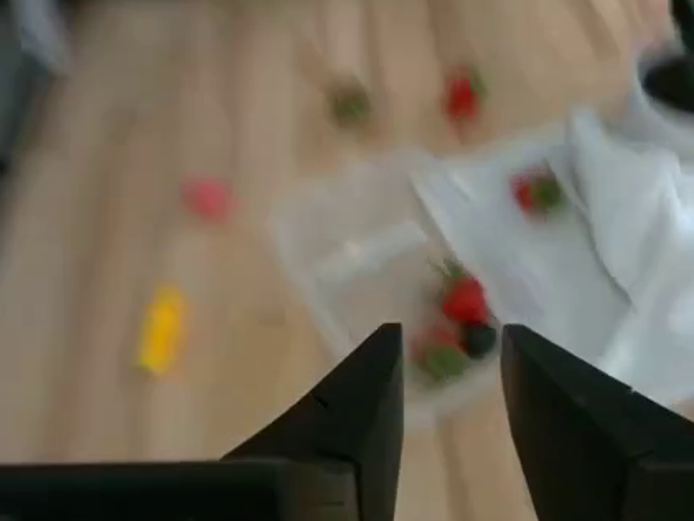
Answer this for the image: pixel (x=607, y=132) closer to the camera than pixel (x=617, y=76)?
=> Yep.
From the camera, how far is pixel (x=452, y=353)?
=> 0.333 m.
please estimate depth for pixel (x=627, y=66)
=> 0.448 m.
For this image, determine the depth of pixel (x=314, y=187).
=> 0.427 m.
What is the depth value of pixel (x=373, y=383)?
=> 0.076 m.
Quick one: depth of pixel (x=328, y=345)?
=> 0.356 m.
